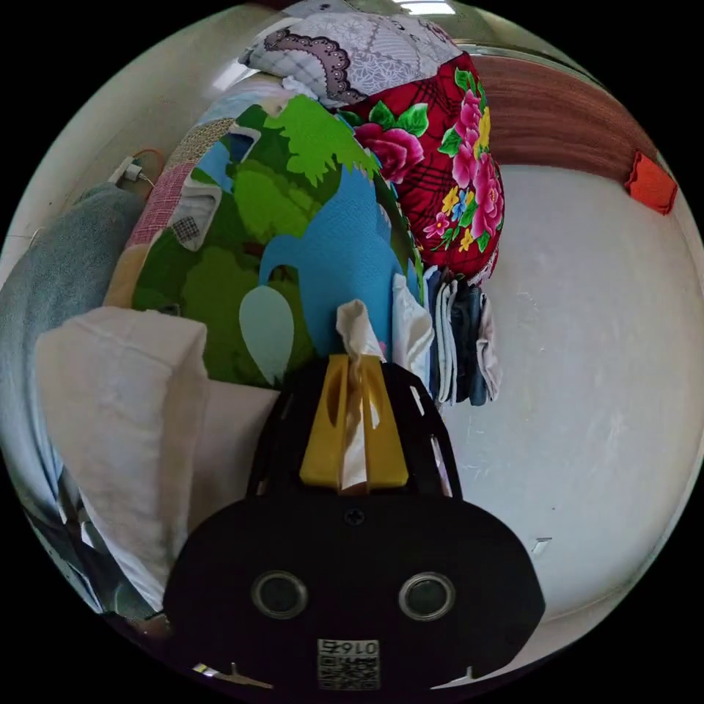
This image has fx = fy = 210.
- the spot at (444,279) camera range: 19.5 in.
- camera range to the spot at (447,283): 19.5 in.
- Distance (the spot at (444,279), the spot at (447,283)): 0.5 in.
